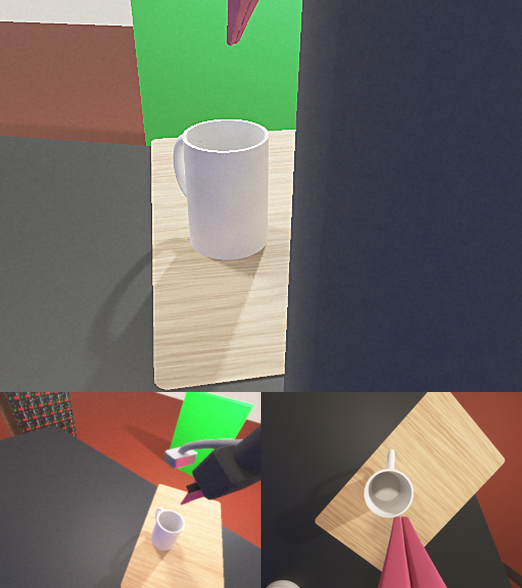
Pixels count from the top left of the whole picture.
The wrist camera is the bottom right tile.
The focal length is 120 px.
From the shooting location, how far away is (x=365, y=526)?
0.939 ft

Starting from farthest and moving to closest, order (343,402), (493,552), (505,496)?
(505,496) → (493,552) → (343,402)

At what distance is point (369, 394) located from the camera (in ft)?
0.812

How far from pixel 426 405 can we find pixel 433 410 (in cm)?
1.7

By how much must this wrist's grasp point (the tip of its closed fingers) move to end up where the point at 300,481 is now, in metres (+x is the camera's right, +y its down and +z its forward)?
(-0.211, -0.041, 0.160)

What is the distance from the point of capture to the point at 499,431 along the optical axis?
1.105m

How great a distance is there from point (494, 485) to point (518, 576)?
0.815 m

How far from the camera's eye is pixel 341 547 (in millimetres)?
289

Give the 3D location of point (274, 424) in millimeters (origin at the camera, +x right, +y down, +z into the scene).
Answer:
(-240, -133, 239)

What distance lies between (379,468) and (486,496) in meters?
1.356

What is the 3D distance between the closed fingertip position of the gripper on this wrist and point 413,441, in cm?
22.1

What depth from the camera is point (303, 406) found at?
0.239 m

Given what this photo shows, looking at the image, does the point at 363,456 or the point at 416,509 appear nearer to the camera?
the point at 363,456

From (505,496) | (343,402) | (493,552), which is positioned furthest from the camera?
(505,496)

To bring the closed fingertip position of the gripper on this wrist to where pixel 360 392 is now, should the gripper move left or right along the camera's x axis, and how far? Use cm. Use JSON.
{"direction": "left", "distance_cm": 7.4}

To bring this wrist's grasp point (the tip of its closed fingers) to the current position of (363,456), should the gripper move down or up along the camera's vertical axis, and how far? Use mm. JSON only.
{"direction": "up", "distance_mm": 99}

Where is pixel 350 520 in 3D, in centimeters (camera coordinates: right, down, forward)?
(-9.8, 7.4, 28.1)

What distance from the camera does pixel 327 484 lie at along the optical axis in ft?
0.870

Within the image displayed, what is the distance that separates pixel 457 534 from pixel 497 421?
1357 mm

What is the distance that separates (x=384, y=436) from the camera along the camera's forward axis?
0.860 ft

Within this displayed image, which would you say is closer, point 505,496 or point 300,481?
point 300,481

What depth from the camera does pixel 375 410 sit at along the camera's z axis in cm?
25.3

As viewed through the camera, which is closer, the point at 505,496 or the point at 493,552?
the point at 493,552

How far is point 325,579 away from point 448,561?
0.329 metres

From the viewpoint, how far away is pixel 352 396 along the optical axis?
245 millimetres

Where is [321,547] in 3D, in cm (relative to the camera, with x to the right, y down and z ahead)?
(-17.1, 14.1, 28.4)

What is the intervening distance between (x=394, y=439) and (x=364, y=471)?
10.1 cm
